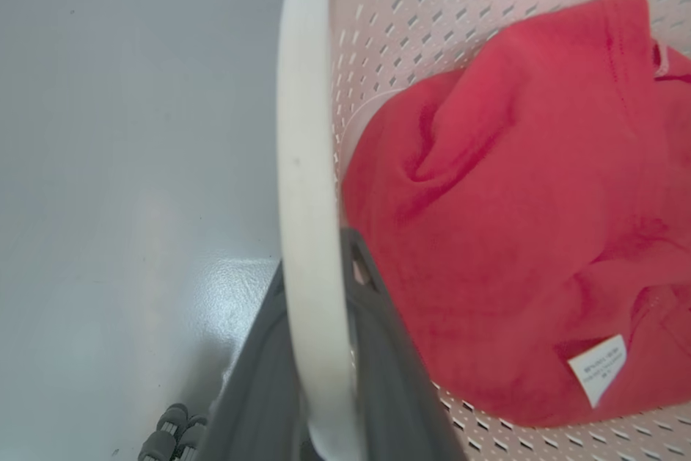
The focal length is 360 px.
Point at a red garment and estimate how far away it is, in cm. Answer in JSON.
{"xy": [546, 211], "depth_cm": 13.5}
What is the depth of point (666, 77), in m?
0.16
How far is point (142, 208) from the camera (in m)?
0.31
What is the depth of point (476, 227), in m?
0.14
